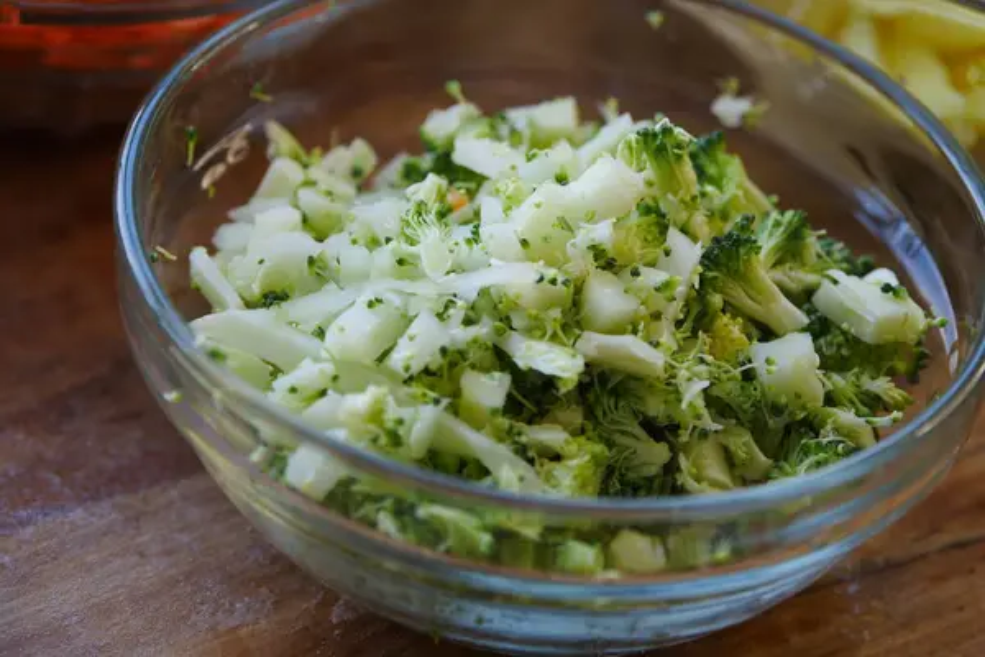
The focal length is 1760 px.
sensor-to-pixel [183, 388] distance (cm): 26
sensor-to-white broccoli stem piece @ [260, 337] distance (cm): 27
sensor-to-pixel [716, 447] distance (cm): 27
sensor-to-pixel [225, 411] distance (cm): 25
sensor-to-pixel [887, 10] distance (cm): 37
true distance the white broccoli stem piece @ [260, 337] to pixel [225, 411] (cm): 2
pixel [887, 10] to pixel [716, 447] dist (cm): 14
